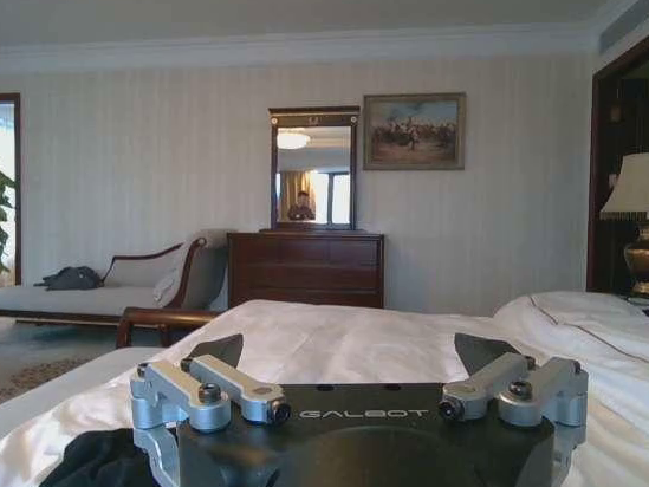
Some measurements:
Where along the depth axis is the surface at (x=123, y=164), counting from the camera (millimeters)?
3789

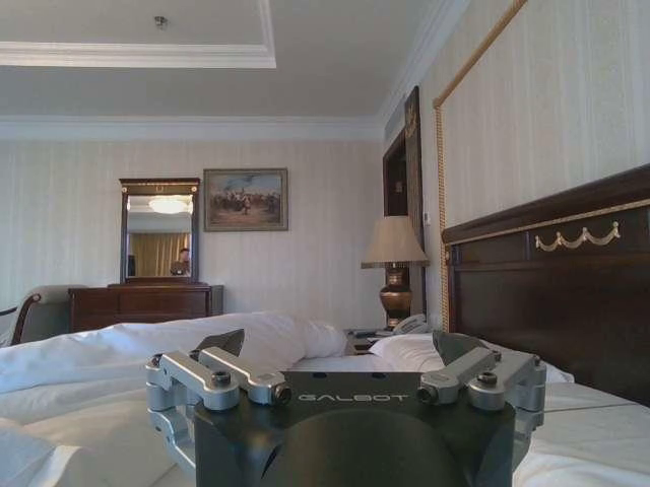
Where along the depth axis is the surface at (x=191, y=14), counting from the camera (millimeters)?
2371

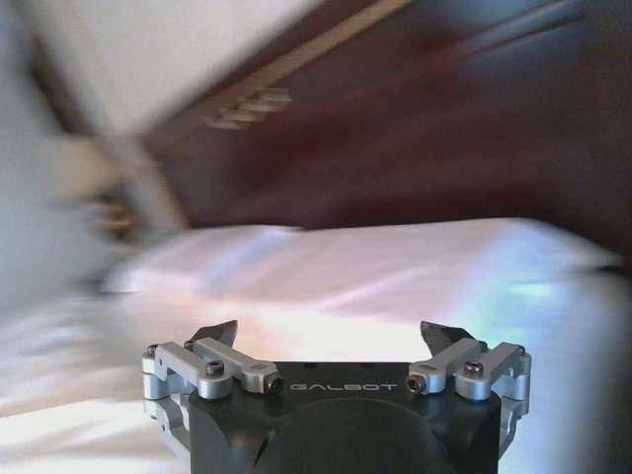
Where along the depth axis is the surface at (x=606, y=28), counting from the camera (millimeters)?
593

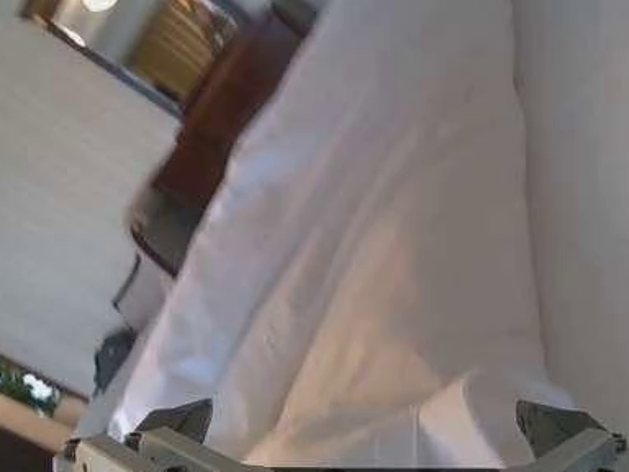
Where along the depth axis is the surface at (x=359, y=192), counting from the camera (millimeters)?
635

